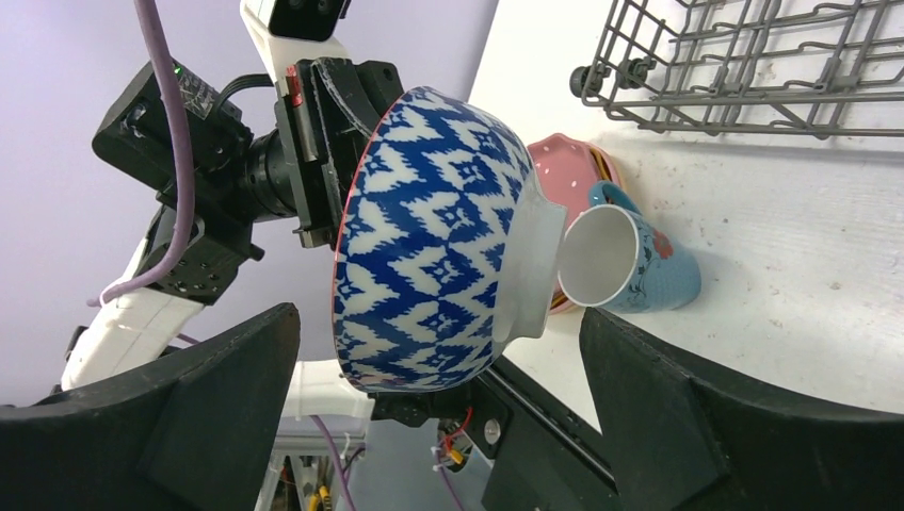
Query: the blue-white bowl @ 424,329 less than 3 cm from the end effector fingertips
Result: Yes
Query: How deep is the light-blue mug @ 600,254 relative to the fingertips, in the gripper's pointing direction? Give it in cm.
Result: 17.2 cm
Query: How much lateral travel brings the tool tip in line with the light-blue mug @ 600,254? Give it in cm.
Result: 13.3 cm to the right
